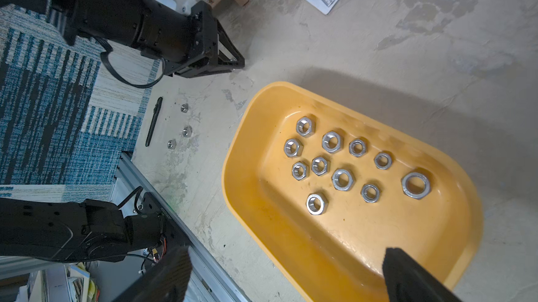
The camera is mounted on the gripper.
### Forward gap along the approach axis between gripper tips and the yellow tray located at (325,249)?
Roughly 10.9 cm ahead of the tips.

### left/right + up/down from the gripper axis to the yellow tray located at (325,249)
The gripper should go 4.6 cm right and 13.1 cm down.

